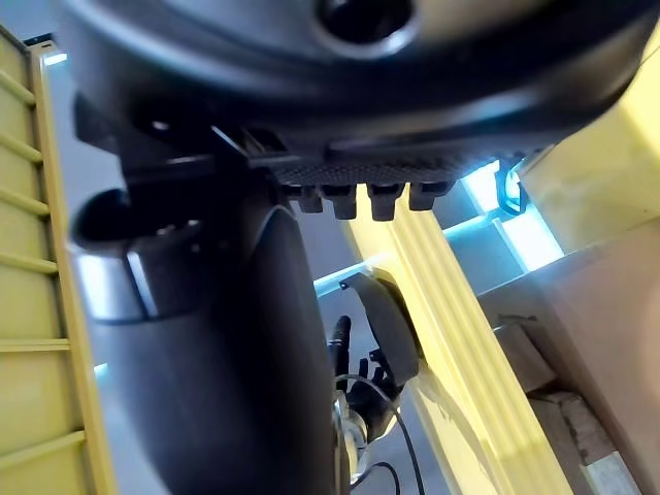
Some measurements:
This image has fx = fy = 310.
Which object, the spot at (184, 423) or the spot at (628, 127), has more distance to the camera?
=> the spot at (628, 127)
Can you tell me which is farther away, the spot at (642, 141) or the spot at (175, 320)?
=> the spot at (642, 141)
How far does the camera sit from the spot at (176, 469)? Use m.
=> 0.055 m
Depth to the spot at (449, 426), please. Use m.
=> 0.370 m
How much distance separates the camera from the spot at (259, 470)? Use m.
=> 0.059 m
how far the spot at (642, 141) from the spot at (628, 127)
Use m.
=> 0.039 m
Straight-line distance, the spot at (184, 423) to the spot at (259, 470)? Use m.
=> 0.018 m
